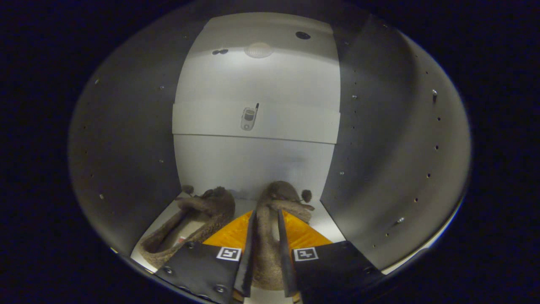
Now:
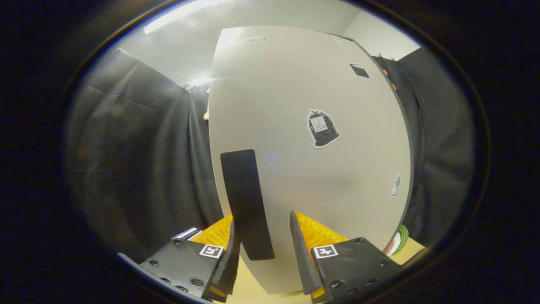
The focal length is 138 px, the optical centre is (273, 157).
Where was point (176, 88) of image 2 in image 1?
out of view
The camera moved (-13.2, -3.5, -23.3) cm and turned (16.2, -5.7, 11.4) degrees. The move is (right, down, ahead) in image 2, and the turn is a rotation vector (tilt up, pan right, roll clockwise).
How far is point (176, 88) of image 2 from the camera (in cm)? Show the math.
In image 1: out of view, so can't triangulate
Depth ≈ 69.9 cm
